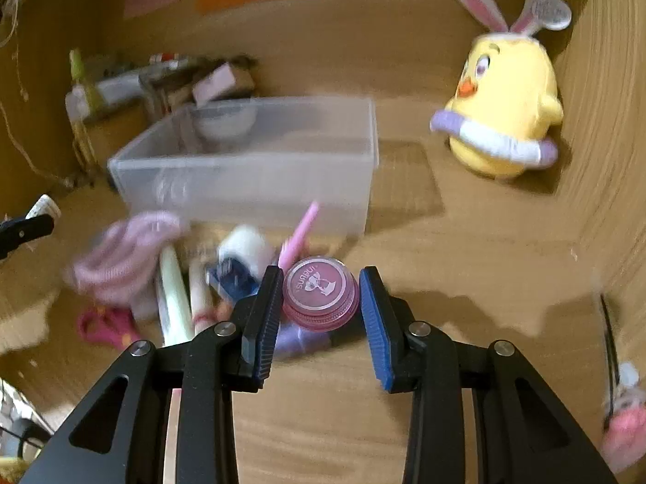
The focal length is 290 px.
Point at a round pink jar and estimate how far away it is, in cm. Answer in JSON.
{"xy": [321, 292], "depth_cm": 11.5}
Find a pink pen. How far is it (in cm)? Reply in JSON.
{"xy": [299, 239], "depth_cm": 20.0}
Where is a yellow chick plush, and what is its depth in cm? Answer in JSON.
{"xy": [505, 112], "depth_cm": 23.1}
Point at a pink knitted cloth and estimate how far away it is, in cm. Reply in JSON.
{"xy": [126, 259], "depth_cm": 17.4}
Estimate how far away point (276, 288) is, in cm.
10.0
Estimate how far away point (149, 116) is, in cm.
33.9
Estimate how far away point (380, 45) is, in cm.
35.4
